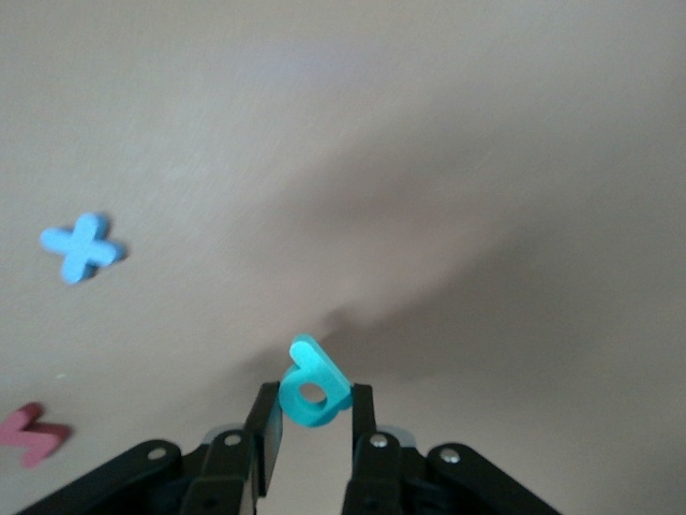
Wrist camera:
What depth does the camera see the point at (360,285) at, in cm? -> 18.6 cm
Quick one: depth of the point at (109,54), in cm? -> 16.7 cm
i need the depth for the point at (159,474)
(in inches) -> 4.0 in
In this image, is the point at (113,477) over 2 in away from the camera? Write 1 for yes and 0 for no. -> 1
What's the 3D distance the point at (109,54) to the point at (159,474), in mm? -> 159 mm
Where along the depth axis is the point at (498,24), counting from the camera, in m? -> 0.168 m
